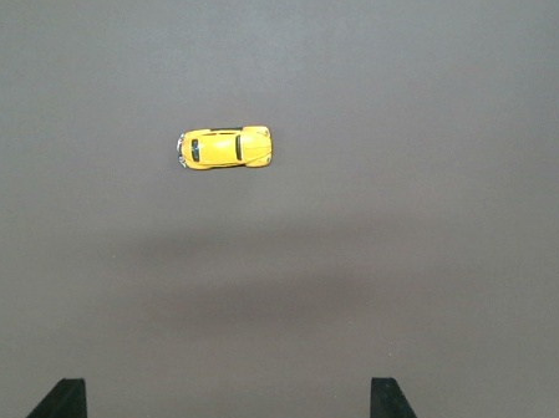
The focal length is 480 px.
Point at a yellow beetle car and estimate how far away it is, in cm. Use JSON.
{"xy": [216, 147], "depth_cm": 55.5}
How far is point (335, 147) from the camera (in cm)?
58.4
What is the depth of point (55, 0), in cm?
55.3
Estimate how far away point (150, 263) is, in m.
0.608
